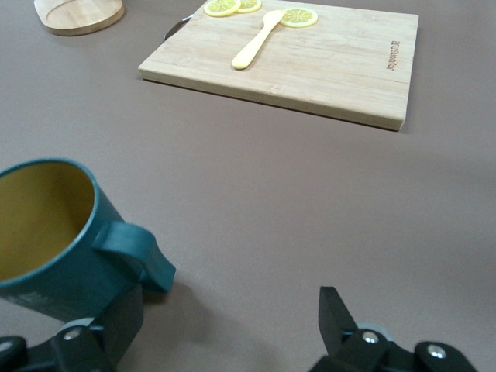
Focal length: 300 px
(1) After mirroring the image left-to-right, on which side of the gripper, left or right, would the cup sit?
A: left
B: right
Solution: B
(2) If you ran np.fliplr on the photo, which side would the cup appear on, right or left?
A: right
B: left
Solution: A
